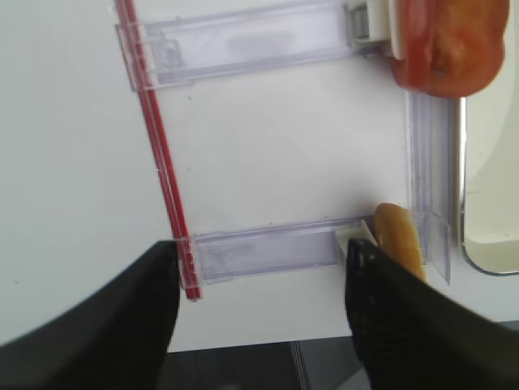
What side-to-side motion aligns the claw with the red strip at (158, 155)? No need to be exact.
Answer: 7 cm left.
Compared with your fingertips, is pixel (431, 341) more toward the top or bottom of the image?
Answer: Bottom.
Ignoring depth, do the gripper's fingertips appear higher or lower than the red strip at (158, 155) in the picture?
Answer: Lower.
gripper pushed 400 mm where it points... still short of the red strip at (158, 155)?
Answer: no
